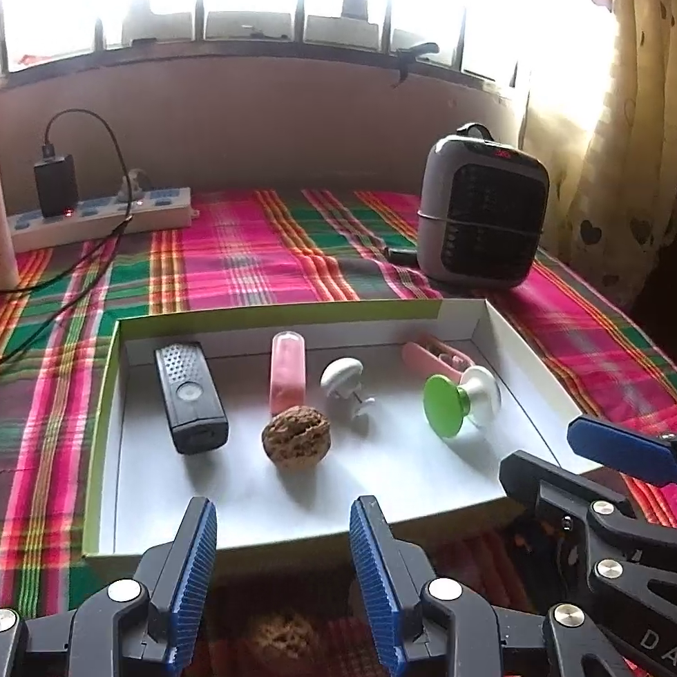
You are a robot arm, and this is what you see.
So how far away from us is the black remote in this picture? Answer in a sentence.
The black remote lies at roughly 190 millimeters from the camera.
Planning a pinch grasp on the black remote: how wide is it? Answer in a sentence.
The black remote is roughly 25 millimeters across.
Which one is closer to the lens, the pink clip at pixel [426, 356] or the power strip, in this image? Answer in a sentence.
Looking at the pink clip at pixel [426, 356] and the power strip, what sits nearer the lens is the pink clip.
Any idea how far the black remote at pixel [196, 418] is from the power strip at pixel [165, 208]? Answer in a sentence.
The straight-line distance between the black remote at pixel [196, 418] and the power strip at pixel [165, 208] is 303 millimeters.
